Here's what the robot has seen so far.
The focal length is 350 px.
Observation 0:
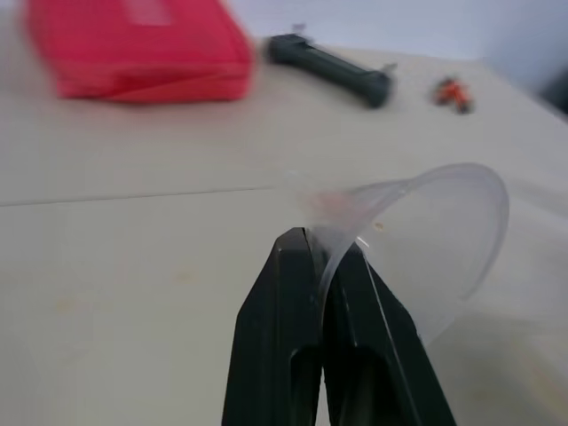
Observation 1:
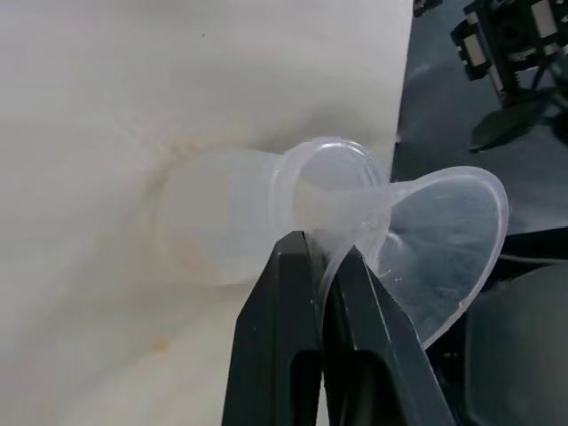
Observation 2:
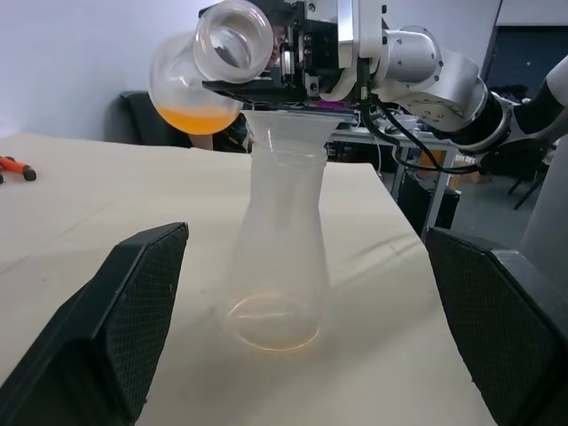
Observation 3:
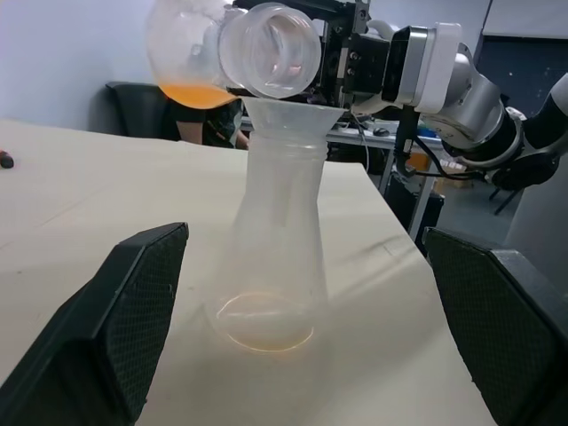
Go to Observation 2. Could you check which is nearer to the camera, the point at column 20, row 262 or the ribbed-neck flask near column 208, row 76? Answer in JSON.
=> {"estimate": "ribbed-neck flask near column 208, row 76"}
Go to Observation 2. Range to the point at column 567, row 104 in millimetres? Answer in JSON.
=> {"estimate_mm": 294}
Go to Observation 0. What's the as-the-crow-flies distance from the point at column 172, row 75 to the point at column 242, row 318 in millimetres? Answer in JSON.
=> {"estimate_mm": 404}
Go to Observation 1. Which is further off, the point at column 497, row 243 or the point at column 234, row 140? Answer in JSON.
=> {"estimate": "point at column 234, row 140"}
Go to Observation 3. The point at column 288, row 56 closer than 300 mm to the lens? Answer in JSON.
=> {"estimate": true}
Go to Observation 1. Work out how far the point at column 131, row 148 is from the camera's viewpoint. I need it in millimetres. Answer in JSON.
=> {"estimate_mm": 211}
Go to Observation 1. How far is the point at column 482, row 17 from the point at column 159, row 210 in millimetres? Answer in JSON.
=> {"estimate_mm": 231}
